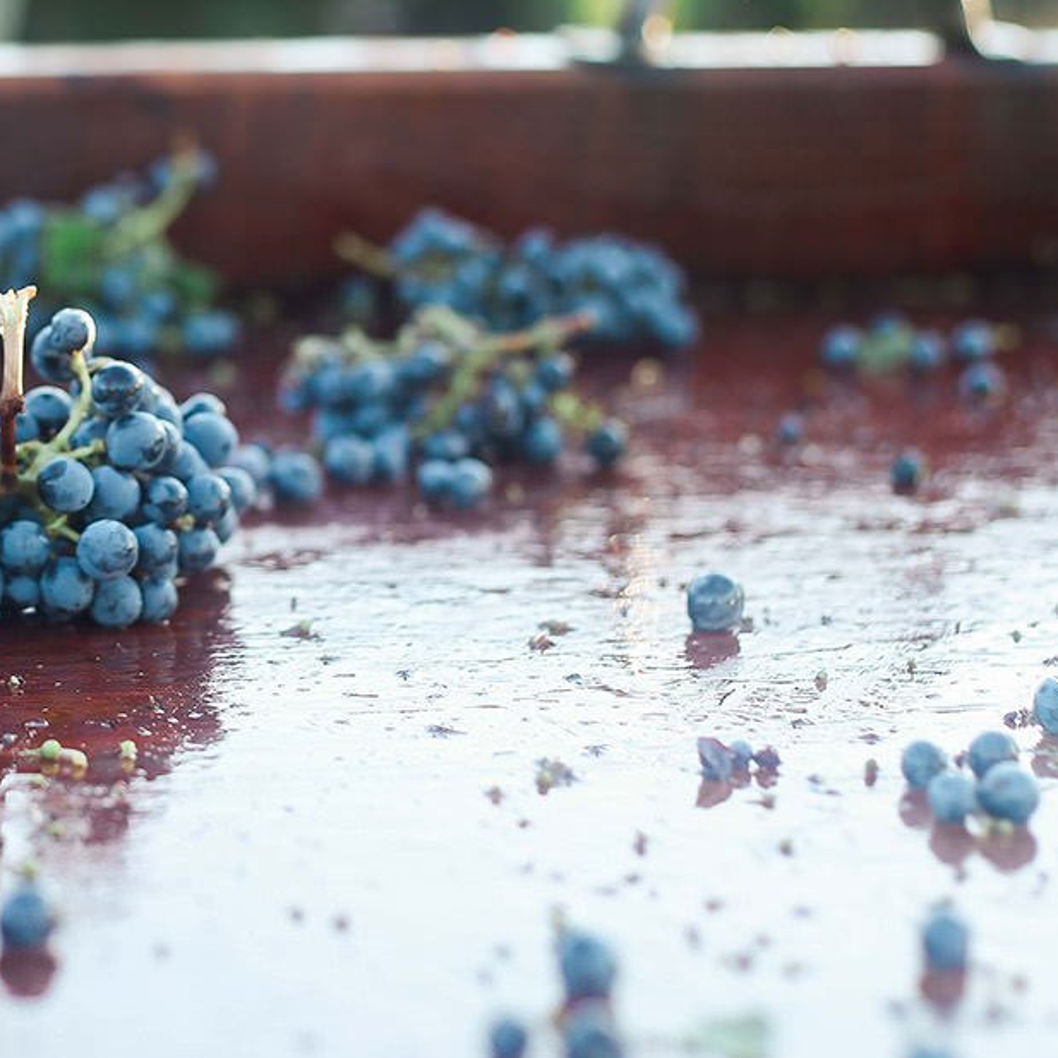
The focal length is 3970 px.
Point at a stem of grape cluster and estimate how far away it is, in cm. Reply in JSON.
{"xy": [11, 378], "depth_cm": 107.1}
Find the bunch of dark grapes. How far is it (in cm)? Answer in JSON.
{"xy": [55, 491], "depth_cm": 108.5}
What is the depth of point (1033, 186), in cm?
158.5
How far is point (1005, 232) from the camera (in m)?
1.584
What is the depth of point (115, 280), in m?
1.415
